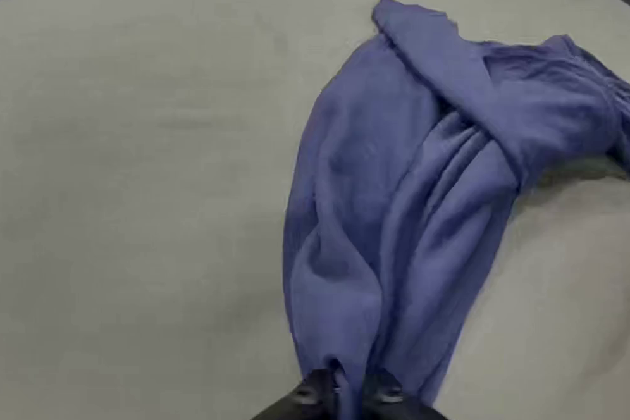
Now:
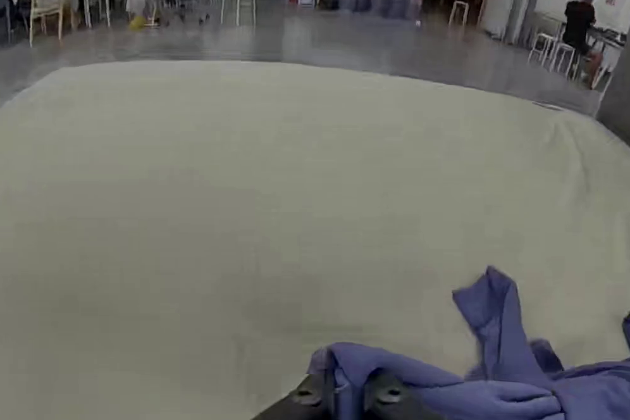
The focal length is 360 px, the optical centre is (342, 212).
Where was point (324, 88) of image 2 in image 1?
out of view
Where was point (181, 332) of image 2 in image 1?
[209, 16]
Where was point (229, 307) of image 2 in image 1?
[253, 4]
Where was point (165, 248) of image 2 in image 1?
out of view
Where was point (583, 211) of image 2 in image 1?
[571, 9]
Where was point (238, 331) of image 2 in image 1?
[260, 12]
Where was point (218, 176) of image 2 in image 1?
out of view
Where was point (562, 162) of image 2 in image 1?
out of view
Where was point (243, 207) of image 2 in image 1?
out of view
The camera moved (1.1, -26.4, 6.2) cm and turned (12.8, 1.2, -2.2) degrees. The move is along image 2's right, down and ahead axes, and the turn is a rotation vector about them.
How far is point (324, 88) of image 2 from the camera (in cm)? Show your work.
Same point in image 1: out of view, so can't triangulate
Depth ≈ 88.5 cm
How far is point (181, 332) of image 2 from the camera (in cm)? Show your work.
Same point in image 1: (209, 16)
Lens distortion: too large to triangulate
Depth ≈ 32.6 cm
